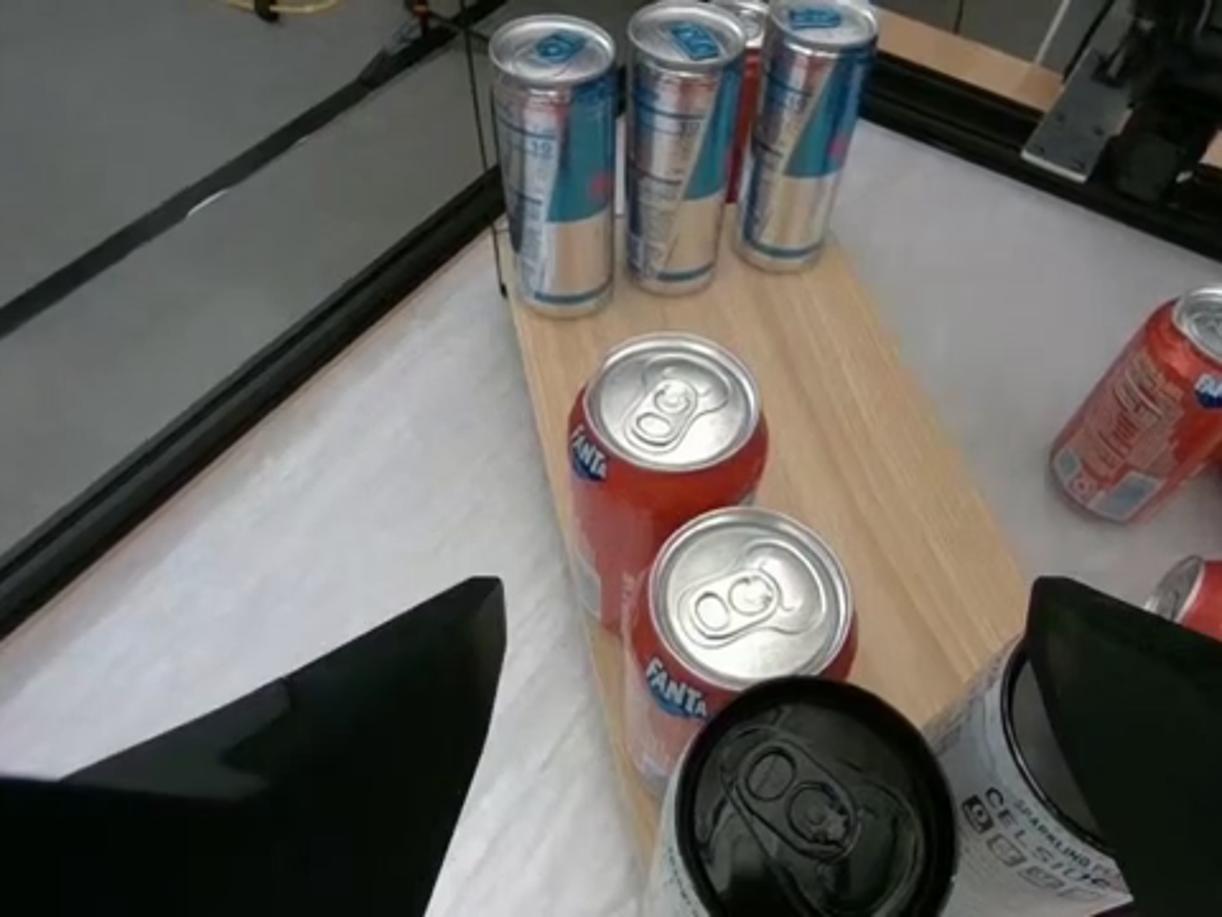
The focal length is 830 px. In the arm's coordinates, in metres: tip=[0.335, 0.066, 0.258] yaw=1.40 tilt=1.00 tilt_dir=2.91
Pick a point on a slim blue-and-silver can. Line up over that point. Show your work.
Slim blue-and-silver can: at (551, 49)
Going straight down, the gripper lands at: (705, 760)
Error right in the image ≈ -0.059 m
Error up in the image ≈ 0.290 m
Image right, in the arm's axes = (cos(yaw), sin(yaw)) = (cos(1.40), sin(1.40)) = (0.170, 0.985)
Image up, in the arm's axes = (-sin(yaw), cos(yaw)) = (-0.985, 0.170)
Move = error right * image right + error up * image up = -0.059 * (0.170, 0.985) + 0.290 * (-0.985, 0.170) = (-0.296, -0.009) m
New position = tip + move = (0.335, 0.066) + (-0.296, -0.009) = (0.039, 0.057) m
Distance to move = sqrt((-0.296)^2 + (-0.009)^2) = 0.296 m
Already lined up (within 0.02 m)? 0.296 >= 0.02, so no
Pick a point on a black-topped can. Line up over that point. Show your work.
Black-topped can: at (810, 811)
Going straight down, the gripper lands at: (705, 760)
Error right in the image ≈ 0.020 m
Error up in the image ≈ -0.009 m
Image right, in the arm's axes = (cos(yaw), sin(yaw)) = (cos(1.40), sin(1.40)) = (0.170, 0.985)
Image up, in the arm's axes = (-sin(yaw), cos(yaw)) = (-0.985, 0.170)
Move = error right * image right + error up * image up = 0.020 * (0.170, 0.985) + (-0.009) * (-0.985, 0.170) = (0.012, 0.018) m
New position = tip + move = (0.335, 0.066) + (0.012, 0.018) = (0.347, 0.084) m
Distance to move = sqrt(0.012^2 + 0.018^2) = 0.022 m
Already lined up (within 0.02 m)? 0.022 >= 0.02, so no
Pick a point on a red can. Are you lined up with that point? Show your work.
Red can: at (1195, 380)
Going straight down, the gripper lands at: (705, 760)
Error right in the image ≈ 0.227 m
Error up in the image ≈ 0.195 m
Image right, in the arm's axes = (cos(yaw), sin(yaw)) = (cos(1.40), sin(1.40)) = (0.170, 0.985)
Image up, in the arm's axes = (-sin(yaw), cos(yaw)) = (-0.985, 0.170)
Move = error right * image right + error up * image up = 0.227 * (0.170, 0.985) + 0.195 * (-0.985, 0.170) = (-0.153, 0.257) m
New position = tip + move = (0.335, 0.066) + (-0.153, 0.257) = (0.182, 0.323) m
Distance to move = sqrt((-0.153)^2 + 0.257^2) = 0.299 m
Lined up (within 0.02 m)? 0.299 >= 0.02, so no
